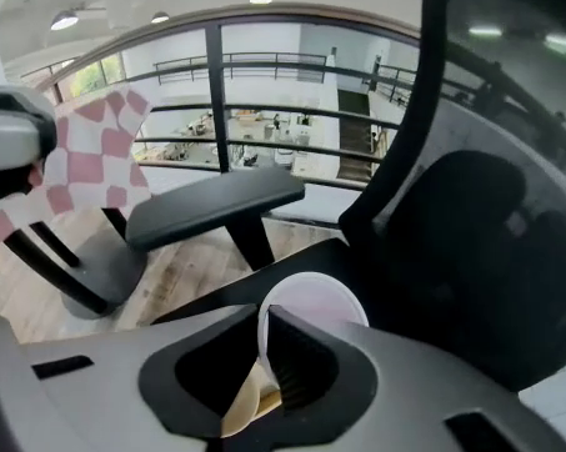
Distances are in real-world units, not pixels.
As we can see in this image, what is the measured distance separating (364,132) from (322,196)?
16.560 ft

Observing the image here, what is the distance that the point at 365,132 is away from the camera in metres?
4.878

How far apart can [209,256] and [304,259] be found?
0.651 metres

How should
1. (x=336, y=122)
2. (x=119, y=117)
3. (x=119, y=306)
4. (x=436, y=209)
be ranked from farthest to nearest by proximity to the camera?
(x=336, y=122)
(x=119, y=306)
(x=119, y=117)
(x=436, y=209)

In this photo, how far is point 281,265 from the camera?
37.8cm

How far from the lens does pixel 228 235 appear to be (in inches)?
39.00

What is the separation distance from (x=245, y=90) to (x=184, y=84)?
235.7 cm

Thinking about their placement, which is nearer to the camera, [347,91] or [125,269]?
[125,269]

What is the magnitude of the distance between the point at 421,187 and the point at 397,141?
0.080m

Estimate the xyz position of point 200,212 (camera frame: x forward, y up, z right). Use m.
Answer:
(0.209, 0.015, -0.096)

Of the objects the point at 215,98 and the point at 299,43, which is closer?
the point at 215,98

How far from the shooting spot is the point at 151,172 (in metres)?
1.087

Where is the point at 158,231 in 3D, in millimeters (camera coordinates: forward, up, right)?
(183, -7, -137)

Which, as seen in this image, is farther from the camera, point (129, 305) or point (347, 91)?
point (347, 91)

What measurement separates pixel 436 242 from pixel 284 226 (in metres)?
0.842

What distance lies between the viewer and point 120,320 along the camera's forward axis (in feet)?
2.037

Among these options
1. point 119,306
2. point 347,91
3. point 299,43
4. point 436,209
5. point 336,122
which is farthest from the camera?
point 347,91

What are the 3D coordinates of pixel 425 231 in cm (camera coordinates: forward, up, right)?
(26.8, -1.1, 22.6)

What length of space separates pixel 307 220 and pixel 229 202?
86.8cm

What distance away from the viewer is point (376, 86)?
491.4cm

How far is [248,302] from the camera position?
31.7cm

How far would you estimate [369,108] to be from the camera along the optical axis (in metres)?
5.069

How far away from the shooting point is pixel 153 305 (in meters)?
0.697
